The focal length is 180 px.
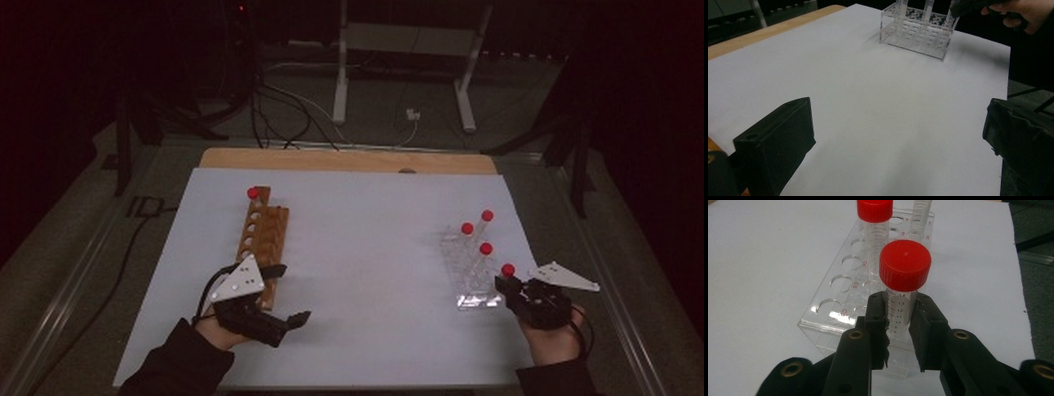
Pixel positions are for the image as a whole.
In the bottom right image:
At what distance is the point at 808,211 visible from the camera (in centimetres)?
32.4

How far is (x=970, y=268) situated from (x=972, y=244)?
5.2cm

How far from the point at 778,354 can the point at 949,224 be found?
1.022ft

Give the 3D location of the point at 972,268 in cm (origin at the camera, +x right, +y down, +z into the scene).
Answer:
(12.6, -4.1, 24.1)

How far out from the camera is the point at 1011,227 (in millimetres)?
291

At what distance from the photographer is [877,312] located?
0.264 ft

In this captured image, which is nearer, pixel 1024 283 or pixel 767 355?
pixel 767 355

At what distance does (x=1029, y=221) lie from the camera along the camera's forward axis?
1326mm

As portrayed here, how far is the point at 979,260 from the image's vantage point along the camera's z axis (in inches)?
9.86

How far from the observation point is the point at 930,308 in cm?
8.6

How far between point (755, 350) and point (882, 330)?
0.557 feet

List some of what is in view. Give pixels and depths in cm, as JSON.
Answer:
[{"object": "red cap", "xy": [905, 265], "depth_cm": 6.2}]

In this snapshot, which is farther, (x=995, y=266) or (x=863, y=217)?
(x=995, y=266)

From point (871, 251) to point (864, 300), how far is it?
4.0 cm

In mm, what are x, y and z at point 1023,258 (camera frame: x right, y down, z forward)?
(902, -253, 1109)

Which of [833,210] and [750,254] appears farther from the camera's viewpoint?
[833,210]

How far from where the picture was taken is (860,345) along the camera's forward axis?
65 mm

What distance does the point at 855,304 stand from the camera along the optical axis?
13.0cm
